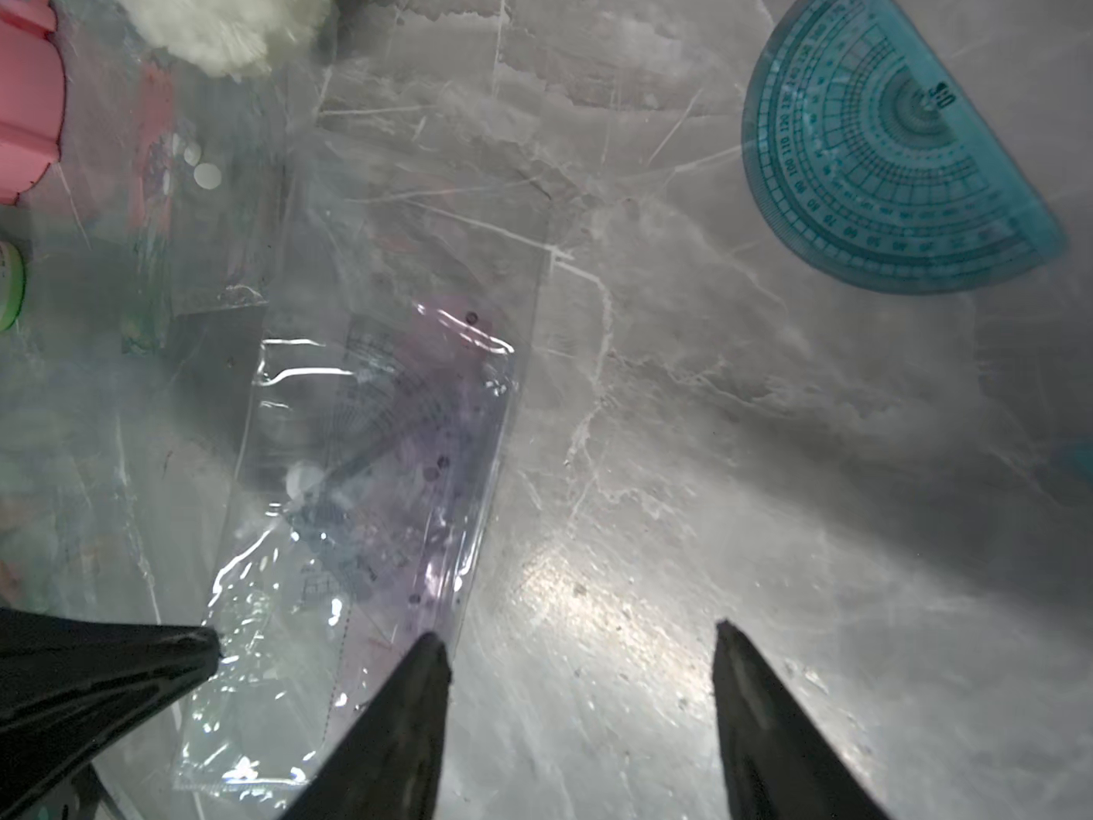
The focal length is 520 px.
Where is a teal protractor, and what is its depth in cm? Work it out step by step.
Pixel: (901, 145)
Edges: (772, 33), (963, 290)
Size in pixels = √((963 - 772)² + (290 - 33)²) = 320 px
Real size ≈ 9.2 cm
Depth = focal length × real size / size in pixels = 520 × 9.2 / 320 = 14.9 cm
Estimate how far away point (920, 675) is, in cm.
14.0
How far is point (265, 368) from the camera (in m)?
0.262
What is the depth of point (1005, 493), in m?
0.134
